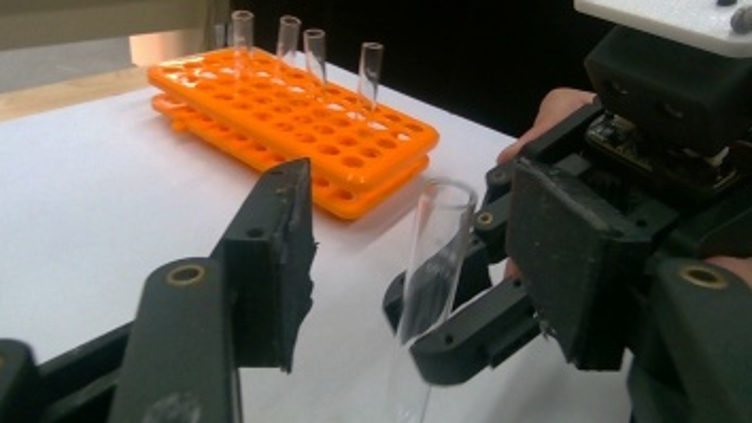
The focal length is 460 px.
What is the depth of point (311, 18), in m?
1.434
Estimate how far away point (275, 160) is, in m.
0.369
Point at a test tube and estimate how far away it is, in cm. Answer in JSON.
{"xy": [442, 226], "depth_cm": 12.7}
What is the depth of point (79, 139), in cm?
38.6
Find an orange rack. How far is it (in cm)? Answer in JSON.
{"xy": [241, 98], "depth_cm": 38.7}
